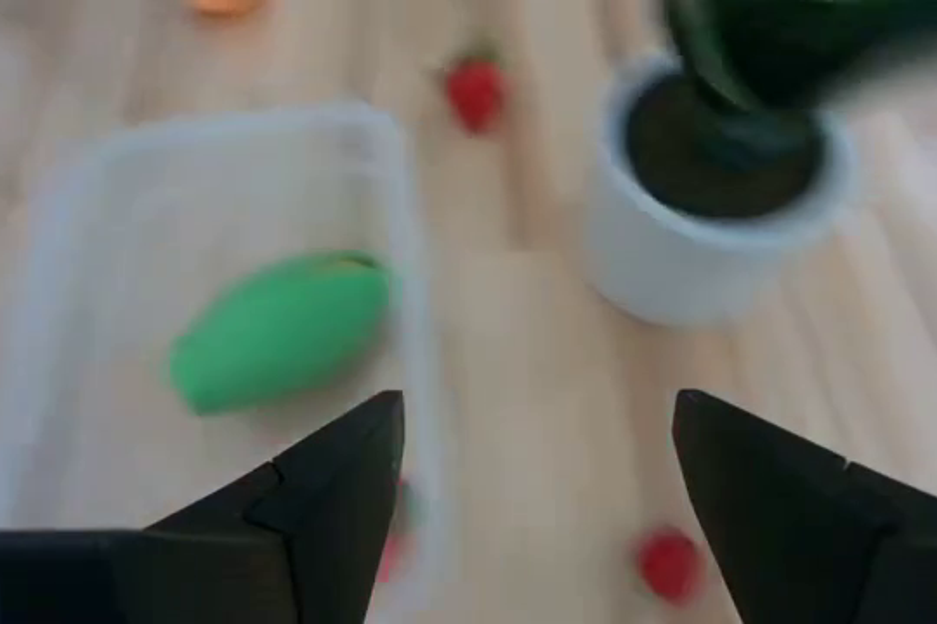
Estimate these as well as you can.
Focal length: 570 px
Say the depth of the red toy at pixel (670, 564).
1: 19.9 cm
2: 37.9 cm
3: 10.5 cm
=> 1
I'd like the distance from the camera to the green oval toy at pixel (288, 326).
1: 10.3 cm
2: 20.6 cm
=> 2
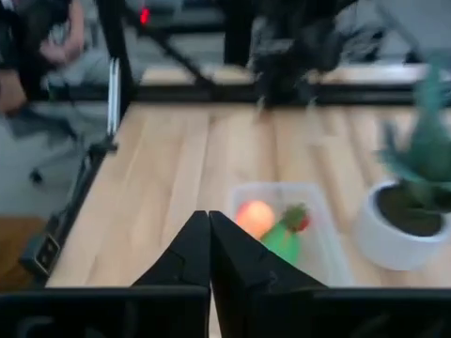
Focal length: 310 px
Say the depth of the small strawberry.
1: 125.4 cm
2: 40.1 cm
3: 221.5 cm
4: 70.9 cm
=> 2
